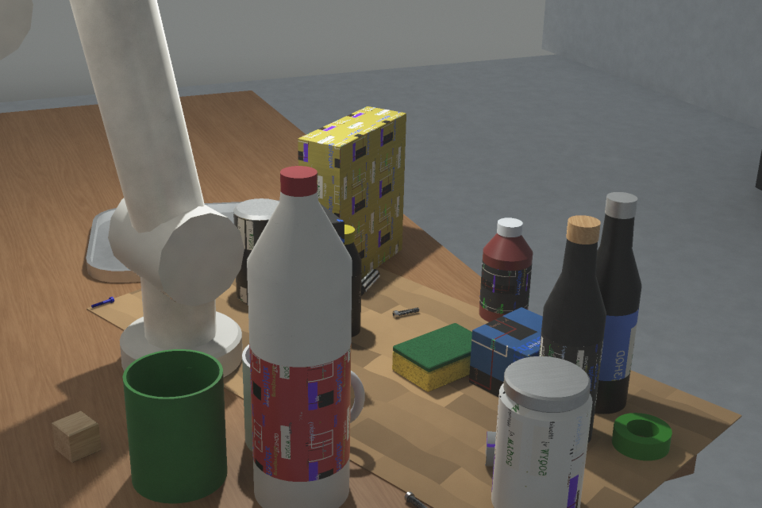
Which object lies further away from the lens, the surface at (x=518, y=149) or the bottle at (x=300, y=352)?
Between the surface at (x=518, y=149) and the bottle at (x=300, y=352), the object deeper in the scene is the surface at (x=518, y=149).
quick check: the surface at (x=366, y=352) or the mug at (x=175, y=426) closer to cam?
Looking at the surface at (x=366, y=352) and the mug at (x=175, y=426), the camera sits closer to the mug at (x=175, y=426).
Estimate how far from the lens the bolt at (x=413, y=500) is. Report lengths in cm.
In this image, the depth of the bolt at (x=413, y=500) is roughly 97 cm.
